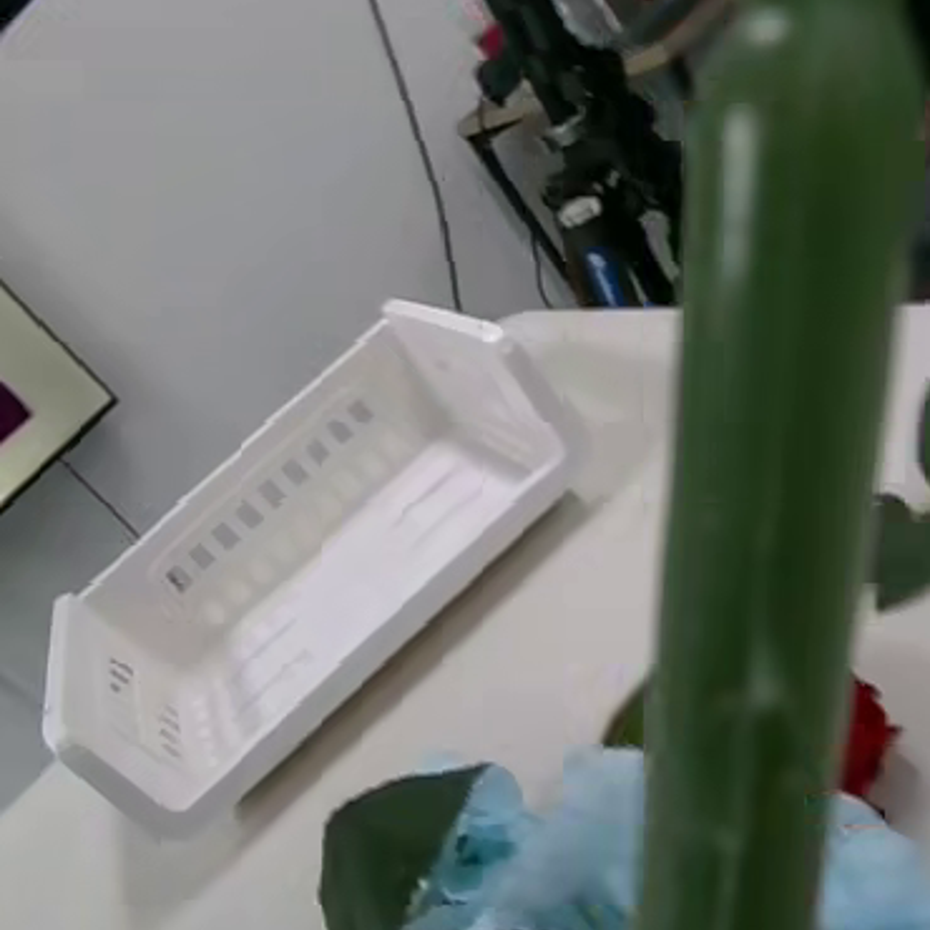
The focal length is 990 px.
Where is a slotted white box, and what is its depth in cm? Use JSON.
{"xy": [383, 491], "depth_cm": 83.3}
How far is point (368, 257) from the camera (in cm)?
226.4
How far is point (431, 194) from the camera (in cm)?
229.7
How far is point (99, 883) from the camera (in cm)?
67.4
